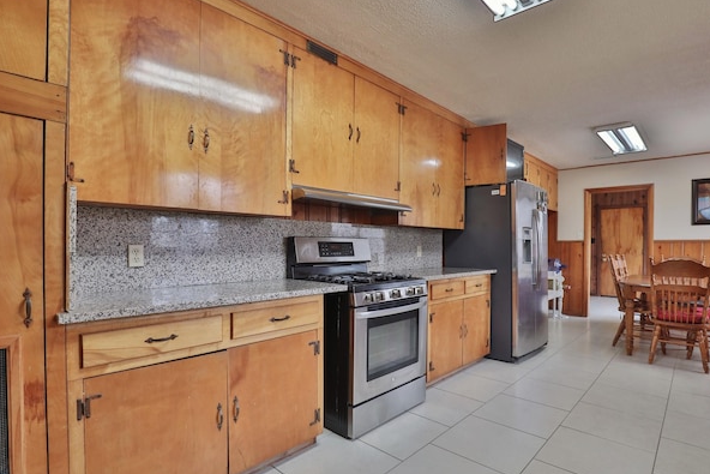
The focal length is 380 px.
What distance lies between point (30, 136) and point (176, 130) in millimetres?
614

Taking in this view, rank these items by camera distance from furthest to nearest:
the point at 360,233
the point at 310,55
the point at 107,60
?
the point at 360,233 → the point at 310,55 → the point at 107,60

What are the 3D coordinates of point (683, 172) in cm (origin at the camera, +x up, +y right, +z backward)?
(90, 459, -518)

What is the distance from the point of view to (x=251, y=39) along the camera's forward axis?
2074mm

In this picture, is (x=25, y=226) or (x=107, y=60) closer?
(x=25, y=226)

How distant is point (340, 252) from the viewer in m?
2.80

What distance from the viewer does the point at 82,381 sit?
130cm

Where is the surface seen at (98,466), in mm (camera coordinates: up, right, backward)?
(-811, -905, -1328)

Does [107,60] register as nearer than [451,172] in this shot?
Yes

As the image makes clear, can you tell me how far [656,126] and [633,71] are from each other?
1.71 meters

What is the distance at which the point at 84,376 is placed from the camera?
131cm

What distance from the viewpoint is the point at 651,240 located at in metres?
5.43

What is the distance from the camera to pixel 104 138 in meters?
1.59

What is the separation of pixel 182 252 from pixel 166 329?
27.0 inches

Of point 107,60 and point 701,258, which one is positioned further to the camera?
point 701,258

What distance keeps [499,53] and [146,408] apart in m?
2.77

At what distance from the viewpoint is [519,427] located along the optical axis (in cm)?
225

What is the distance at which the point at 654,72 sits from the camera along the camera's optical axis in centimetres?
272

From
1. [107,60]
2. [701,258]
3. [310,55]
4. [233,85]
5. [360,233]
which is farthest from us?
[701,258]

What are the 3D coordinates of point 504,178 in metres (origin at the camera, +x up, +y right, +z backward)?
(0.56, 1.42, -3.55)

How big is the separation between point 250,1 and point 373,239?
1.89 meters

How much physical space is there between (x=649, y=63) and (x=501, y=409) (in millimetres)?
2590

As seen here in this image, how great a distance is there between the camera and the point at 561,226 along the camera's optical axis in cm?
605
